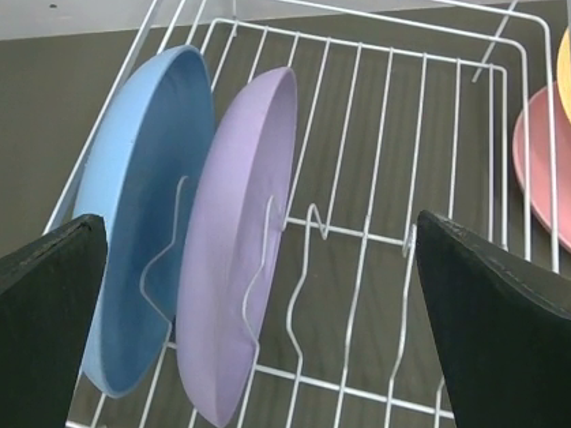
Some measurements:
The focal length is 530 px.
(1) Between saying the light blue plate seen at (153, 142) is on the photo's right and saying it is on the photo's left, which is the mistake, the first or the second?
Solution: the first
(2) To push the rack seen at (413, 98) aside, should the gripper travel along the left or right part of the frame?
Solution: right
